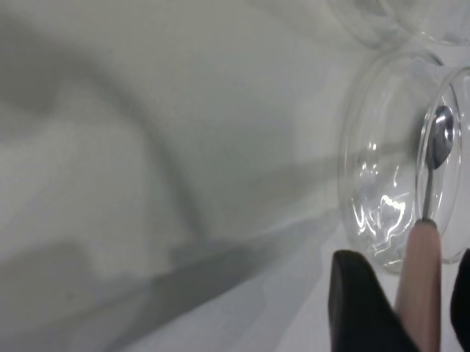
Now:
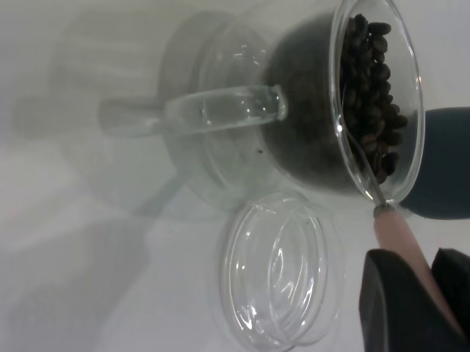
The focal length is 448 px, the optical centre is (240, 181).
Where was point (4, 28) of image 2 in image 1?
out of view
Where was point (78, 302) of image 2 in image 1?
[174, 124]
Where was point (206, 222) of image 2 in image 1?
[332, 55]
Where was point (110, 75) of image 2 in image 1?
out of view
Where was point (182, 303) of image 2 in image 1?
[298, 160]
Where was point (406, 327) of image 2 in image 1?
on the gripper
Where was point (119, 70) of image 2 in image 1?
out of view
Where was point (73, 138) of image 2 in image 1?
out of view
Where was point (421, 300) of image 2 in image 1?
on the gripper
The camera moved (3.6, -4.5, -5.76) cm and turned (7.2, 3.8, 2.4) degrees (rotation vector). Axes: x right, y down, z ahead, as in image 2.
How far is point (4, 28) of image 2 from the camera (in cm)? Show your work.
Match in image 1: out of view, so can't triangulate
Depth by eye ≈ 15.2 cm
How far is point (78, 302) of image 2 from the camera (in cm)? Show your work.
Match in image 1: (174, 124)
Lens distortion: small
Without the rotation = (174, 124) rotated by (-7.2, -3.8, -2.4) degrees = (143, 184)
Disparity in y = 184 − 302 = -118 px
Pixels from centre = 184 − 181 = 3 px
Depth = (focal length × move down − pixels from centre × move ahead) ÷ disparity = (448 × (-4.5) − 3 × (-5.76)) ÷ (-118) = (-2016 − (-17.28)) ÷ (-118) = -1998.72 ÷ (-118) = 16.9 cm
